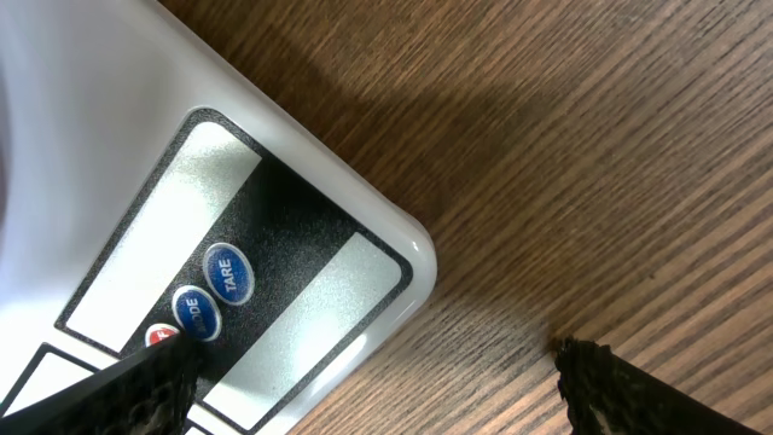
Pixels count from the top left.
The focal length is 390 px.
The displacement from the fingertips to the scale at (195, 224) in the end-effector frame is 4 centimeters to the left, 3 centimeters up and 0 centimeters forward.
